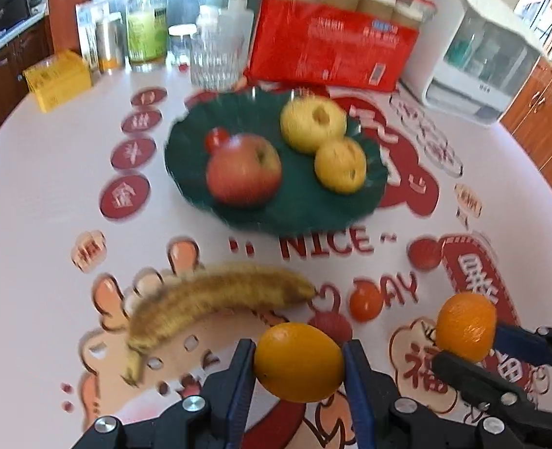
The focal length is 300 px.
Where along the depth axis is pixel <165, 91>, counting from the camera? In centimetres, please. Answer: Approximately 40.5 cm.
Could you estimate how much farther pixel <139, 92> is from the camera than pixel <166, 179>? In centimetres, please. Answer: Something like 10.6 cm.
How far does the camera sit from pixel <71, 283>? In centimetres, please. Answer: I'd say 21.2 cm.
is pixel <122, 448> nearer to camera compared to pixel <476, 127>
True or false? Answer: true
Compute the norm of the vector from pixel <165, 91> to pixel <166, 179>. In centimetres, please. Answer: Just about 20.1 cm.
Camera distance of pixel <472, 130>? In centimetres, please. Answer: Depth: 52.9 cm.
